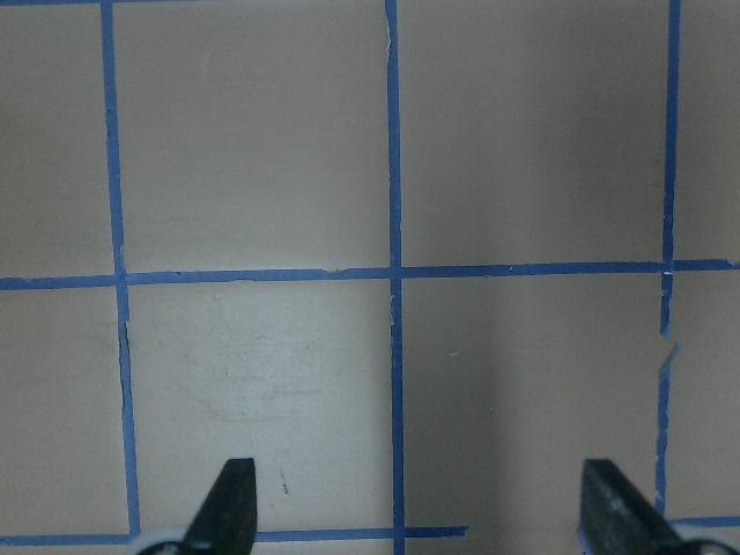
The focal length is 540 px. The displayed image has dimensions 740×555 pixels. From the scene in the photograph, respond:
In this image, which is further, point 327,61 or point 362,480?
point 362,480

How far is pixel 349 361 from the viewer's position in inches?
18.78

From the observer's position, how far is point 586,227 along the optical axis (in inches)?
18.52

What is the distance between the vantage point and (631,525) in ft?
0.382

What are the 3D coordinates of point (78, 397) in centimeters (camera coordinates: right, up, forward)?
(-26.2, -10.4, 47.5)

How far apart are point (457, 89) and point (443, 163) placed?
0.063 meters

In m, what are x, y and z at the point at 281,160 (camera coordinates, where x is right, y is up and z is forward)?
(-0.079, 0.103, 0.462)

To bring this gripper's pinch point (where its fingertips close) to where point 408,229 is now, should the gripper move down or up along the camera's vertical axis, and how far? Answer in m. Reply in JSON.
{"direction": "up", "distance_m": 0.101}

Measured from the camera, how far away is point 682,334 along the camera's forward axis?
1.574 feet

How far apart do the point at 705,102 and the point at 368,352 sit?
0.366 metres

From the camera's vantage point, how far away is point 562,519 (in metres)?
0.492

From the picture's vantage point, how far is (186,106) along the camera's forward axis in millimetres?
456

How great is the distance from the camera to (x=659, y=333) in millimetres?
479

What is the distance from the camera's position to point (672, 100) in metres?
0.463

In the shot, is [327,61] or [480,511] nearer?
[327,61]

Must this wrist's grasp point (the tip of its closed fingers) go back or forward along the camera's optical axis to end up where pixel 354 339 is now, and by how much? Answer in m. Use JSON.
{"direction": "forward", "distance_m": 0.315}

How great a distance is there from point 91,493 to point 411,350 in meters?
0.315

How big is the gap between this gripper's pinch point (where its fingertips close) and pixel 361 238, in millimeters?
323

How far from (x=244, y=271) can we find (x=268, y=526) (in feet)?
0.768

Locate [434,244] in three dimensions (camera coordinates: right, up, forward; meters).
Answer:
(0.053, 0.031, 0.470)

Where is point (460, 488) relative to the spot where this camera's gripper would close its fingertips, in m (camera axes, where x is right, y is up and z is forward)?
(0.067, -0.133, 0.328)

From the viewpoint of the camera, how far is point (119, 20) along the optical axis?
45.0cm

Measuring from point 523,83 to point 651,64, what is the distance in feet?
0.368

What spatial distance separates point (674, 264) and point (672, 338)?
6.6cm
